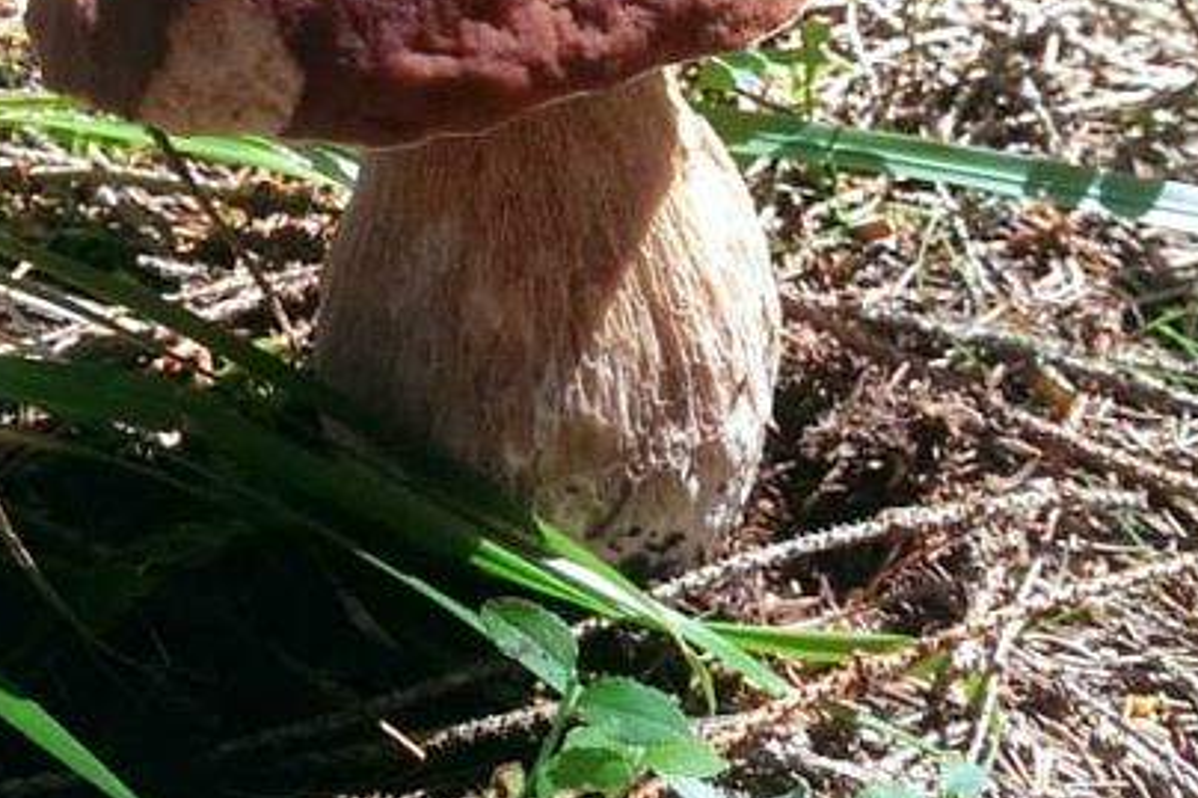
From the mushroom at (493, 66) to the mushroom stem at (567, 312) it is 7cm.
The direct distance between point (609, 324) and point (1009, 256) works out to 12cm.
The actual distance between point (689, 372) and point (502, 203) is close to 4cm.
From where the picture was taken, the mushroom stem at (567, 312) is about 33cm away.
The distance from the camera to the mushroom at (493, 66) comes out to 27cm.
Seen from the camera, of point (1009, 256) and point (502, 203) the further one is point (1009, 256).
